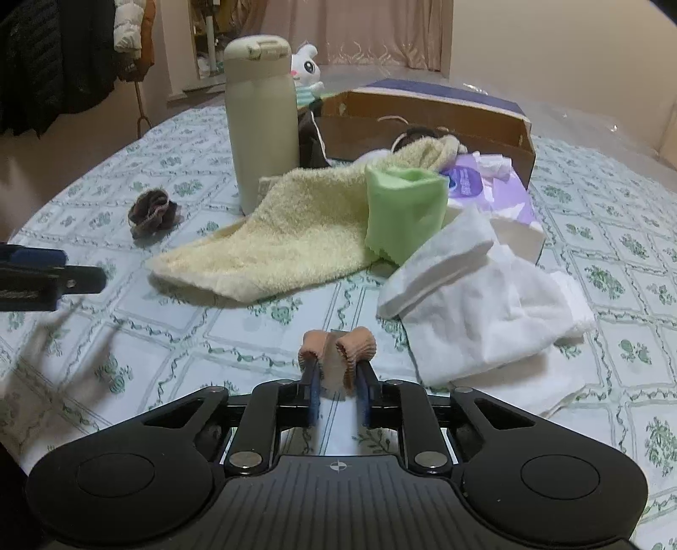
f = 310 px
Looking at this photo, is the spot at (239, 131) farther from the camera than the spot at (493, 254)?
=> Yes
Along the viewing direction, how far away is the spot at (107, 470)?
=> 1.7 inches
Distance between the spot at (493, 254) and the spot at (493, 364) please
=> 2.4 inches
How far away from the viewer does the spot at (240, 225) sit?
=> 10.9 inches
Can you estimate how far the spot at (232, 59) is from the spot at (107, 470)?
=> 11.1 inches
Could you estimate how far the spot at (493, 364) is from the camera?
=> 5.9 inches
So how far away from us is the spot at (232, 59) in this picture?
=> 7.9 inches
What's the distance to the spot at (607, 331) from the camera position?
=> 7.4 inches
